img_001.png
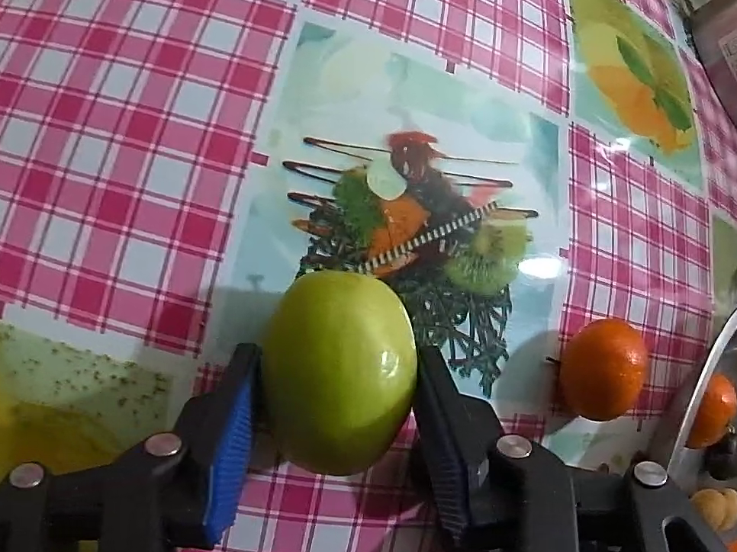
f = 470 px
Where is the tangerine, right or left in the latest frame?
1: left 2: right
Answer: 2
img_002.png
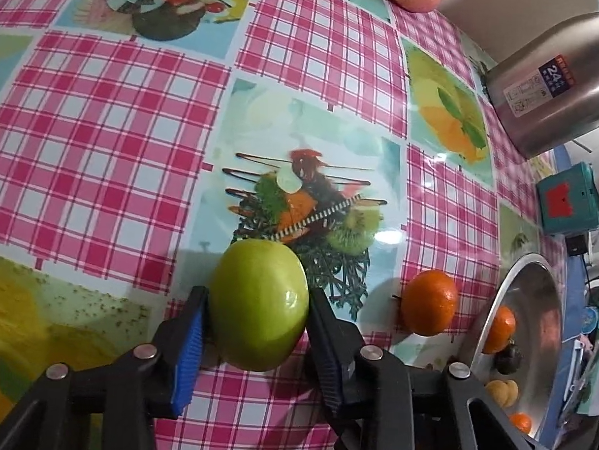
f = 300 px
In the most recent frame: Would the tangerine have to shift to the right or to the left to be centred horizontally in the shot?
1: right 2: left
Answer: 2
